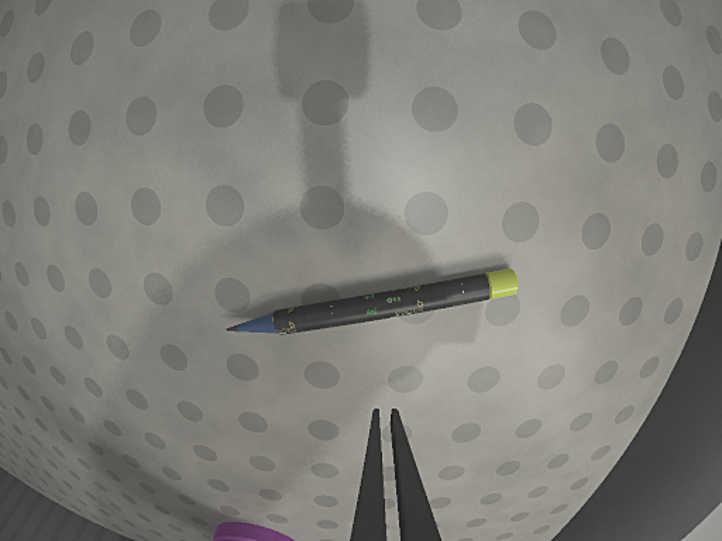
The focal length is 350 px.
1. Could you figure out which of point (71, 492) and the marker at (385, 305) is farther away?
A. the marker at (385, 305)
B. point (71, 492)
B
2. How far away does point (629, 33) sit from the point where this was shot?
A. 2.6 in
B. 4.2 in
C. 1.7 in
B
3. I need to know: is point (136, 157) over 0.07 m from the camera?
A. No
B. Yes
B
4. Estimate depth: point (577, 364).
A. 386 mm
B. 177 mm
B
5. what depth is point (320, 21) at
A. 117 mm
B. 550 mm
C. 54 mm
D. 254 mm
A
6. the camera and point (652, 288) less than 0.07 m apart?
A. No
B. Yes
A
